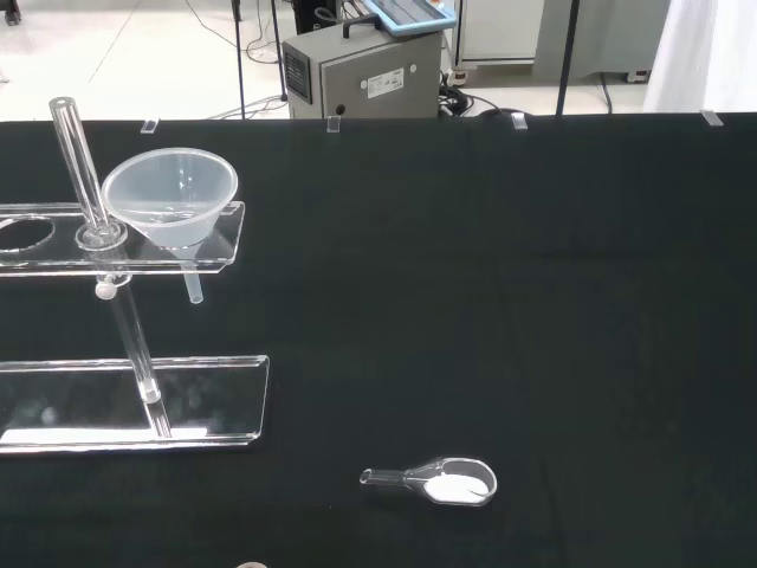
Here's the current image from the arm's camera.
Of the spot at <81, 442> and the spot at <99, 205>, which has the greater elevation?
the spot at <99, 205>
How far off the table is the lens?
0.491 m
